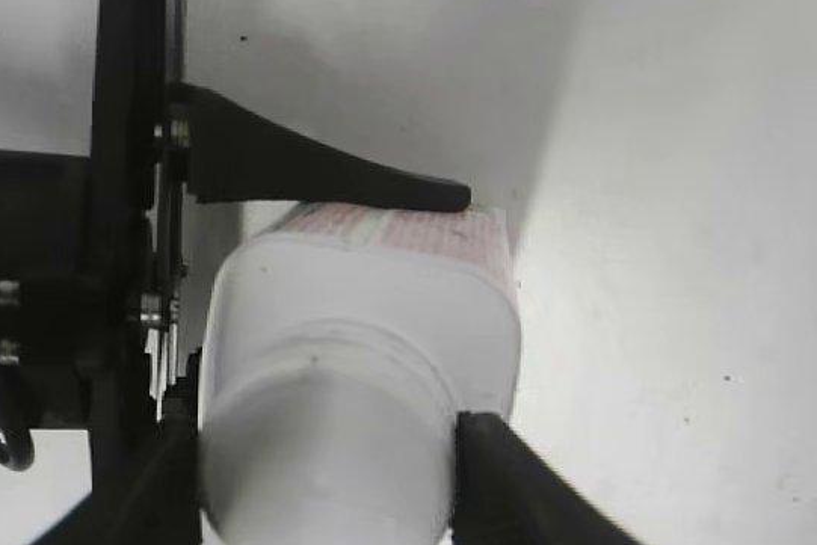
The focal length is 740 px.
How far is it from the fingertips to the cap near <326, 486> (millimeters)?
16 mm
